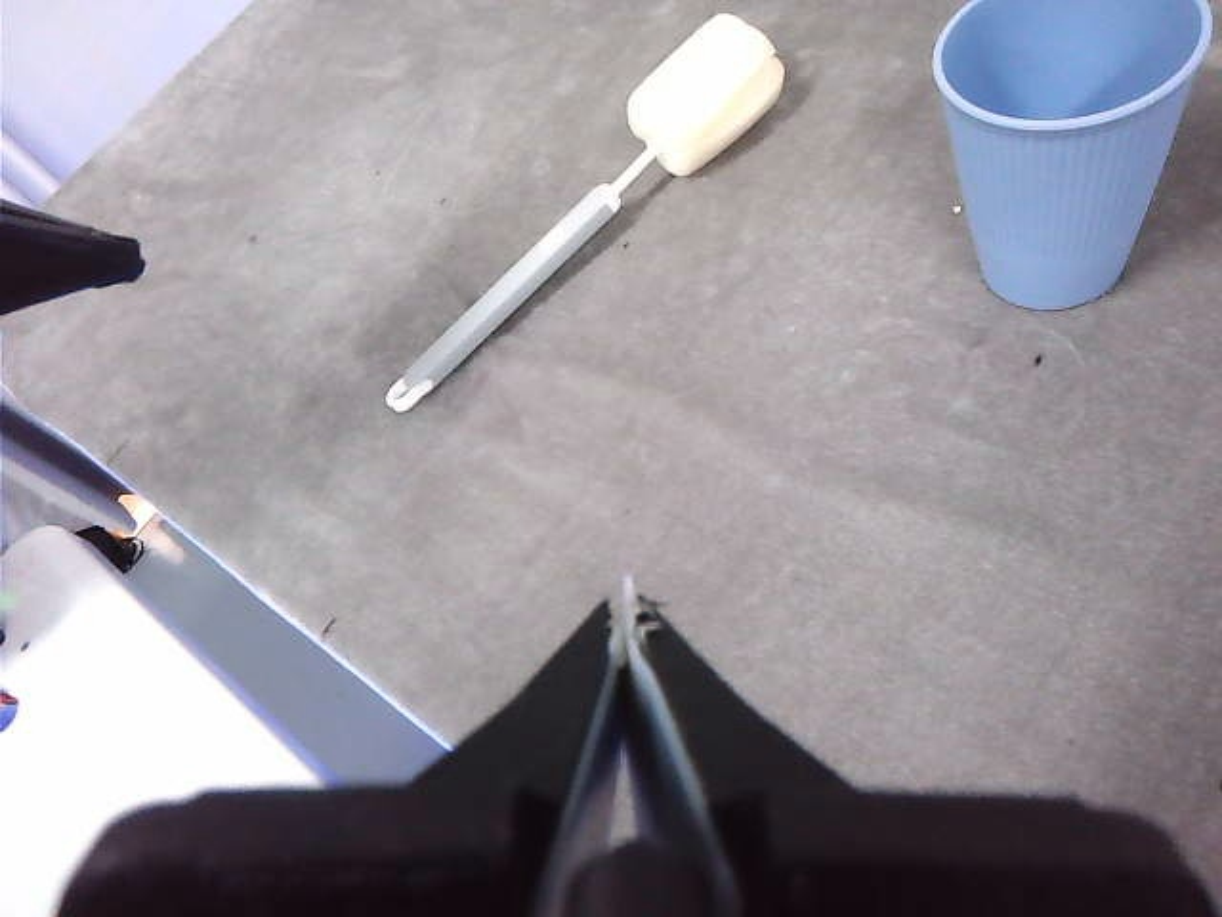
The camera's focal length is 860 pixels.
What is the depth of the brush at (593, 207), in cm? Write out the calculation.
Actual size ~ 27.1 cm
Opposite edges: (393, 408), (765, 36)
Apparent size = sqrt((765 - 393)**2 + (408 - 36)**2) = 526 px
Distance from the camera = focal length * actual size / apparent size = 860 * 27.1 / 526 = 44.3 cm
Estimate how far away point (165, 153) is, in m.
0.690
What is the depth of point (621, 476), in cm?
38.7
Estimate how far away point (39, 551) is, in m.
0.493
